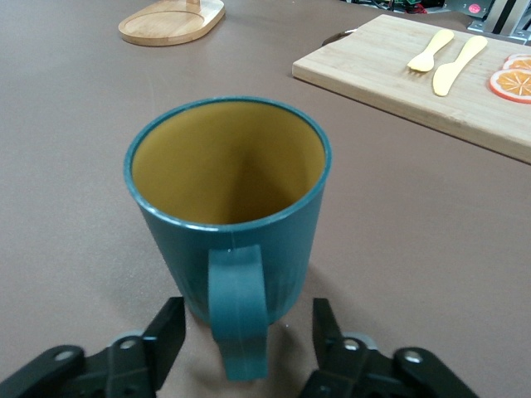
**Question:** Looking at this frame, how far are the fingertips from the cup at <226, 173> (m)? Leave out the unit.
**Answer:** 0.083

